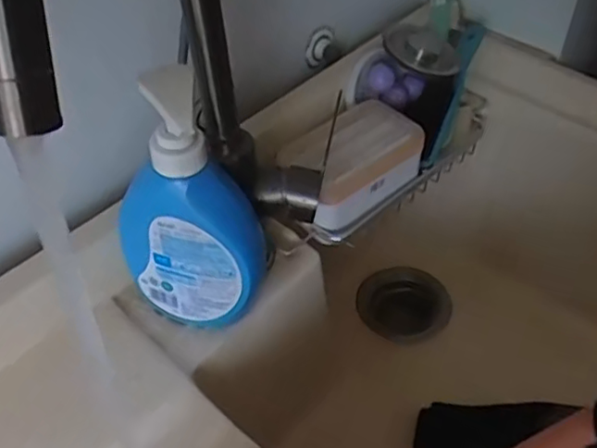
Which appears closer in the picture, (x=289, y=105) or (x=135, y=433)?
(x=135, y=433)

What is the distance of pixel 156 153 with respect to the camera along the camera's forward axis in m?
0.389

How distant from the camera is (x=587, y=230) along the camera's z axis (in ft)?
2.223

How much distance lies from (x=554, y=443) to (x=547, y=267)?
1.340 feet

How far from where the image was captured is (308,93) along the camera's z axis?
0.670m

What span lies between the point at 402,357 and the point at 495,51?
351 mm

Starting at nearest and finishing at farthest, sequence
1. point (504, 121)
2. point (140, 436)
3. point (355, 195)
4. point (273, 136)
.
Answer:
1. point (140, 436)
2. point (355, 195)
3. point (504, 121)
4. point (273, 136)

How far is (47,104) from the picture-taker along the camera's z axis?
7.99 inches

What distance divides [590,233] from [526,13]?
26.7cm

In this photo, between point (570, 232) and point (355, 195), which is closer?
point (355, 195)

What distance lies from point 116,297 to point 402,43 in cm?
36.1

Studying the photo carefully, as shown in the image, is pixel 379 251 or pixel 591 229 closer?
pixel 591 229

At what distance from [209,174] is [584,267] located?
484mm

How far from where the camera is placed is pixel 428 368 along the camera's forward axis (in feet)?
2.308

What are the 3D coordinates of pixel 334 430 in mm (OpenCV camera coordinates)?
(41, 236, 717)

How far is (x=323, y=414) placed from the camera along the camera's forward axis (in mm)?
719

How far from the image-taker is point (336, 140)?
56.2 centimetres

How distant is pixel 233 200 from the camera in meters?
0.426

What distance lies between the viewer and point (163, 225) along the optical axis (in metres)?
0.420

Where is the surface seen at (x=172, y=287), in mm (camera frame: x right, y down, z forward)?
(-94, 47, 467)

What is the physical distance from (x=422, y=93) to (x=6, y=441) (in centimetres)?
47.0

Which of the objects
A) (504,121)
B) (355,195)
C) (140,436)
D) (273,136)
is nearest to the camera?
(140,436)

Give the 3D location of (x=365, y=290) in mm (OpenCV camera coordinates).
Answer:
(84, 83, 792)
